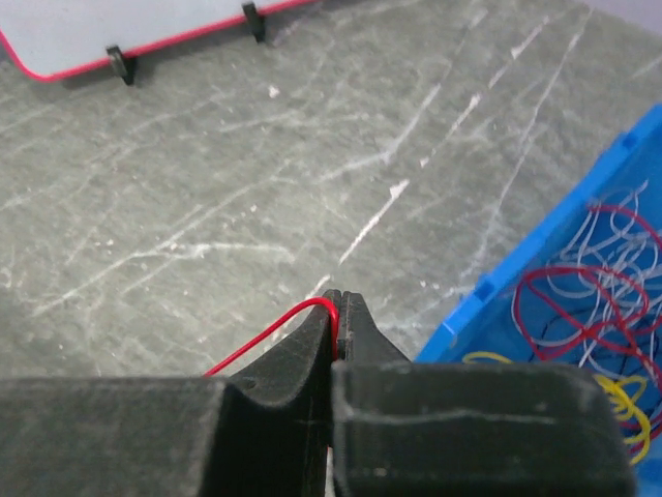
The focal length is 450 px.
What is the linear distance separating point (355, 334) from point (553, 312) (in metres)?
0.291

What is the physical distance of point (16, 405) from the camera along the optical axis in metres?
0.035

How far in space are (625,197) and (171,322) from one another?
0.381m

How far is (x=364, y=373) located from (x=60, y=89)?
62.4cm

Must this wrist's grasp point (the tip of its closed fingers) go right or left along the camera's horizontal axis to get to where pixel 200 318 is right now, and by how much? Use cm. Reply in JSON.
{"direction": "left", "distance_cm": 11.8}

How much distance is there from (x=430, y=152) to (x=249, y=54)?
0.238 meters

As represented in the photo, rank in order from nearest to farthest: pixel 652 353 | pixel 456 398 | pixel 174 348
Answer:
pixel 456 398 < pixel 652 353 < pixel 174 348

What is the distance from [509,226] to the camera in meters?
0.377

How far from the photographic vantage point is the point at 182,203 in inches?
17.62

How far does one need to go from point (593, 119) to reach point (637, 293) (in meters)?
0.174

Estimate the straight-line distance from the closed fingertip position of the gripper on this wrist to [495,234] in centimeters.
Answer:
26.7

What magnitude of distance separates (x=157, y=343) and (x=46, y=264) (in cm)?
15.2

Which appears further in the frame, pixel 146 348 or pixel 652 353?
pixel 146 348

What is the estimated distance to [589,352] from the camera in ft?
1.026

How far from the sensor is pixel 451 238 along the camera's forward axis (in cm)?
38.3

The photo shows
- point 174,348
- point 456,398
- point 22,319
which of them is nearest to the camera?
point 456,398

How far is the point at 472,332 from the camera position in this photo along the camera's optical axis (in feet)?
0.981

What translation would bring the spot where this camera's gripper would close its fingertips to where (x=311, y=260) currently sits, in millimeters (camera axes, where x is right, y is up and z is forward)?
(-21, 7, 251)

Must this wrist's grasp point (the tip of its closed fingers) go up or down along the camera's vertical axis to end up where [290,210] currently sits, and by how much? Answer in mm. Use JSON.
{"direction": "up", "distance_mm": 53}

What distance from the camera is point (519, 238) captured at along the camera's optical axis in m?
0.371

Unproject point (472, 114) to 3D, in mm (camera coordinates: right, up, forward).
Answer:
(136, 129, 424)

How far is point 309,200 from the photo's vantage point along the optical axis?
0.423 metres

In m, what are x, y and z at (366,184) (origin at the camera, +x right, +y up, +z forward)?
(0.034, 0.059, 0.417)

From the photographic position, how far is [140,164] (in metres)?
0.475

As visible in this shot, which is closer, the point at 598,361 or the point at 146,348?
the point at 598,361

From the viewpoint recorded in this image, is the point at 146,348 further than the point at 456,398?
Yes

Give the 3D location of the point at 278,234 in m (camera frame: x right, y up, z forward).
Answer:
(-0.047, 0.013, 0.416)
